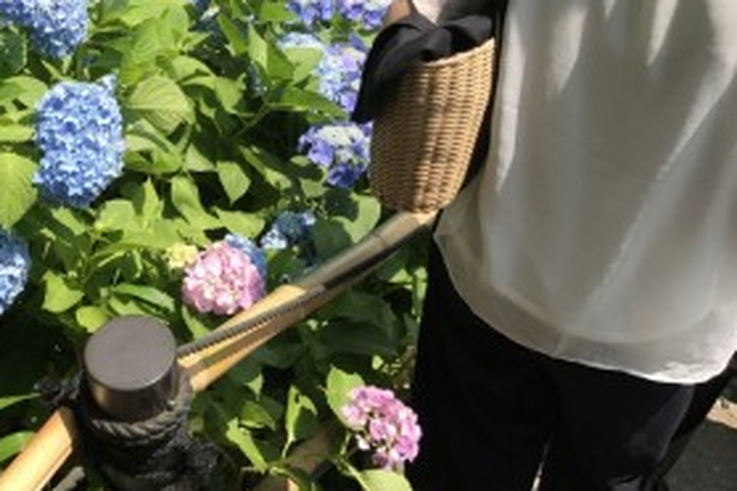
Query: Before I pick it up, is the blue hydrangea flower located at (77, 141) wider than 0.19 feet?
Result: Yes
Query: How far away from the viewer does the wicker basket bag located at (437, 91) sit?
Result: 6.3 feet
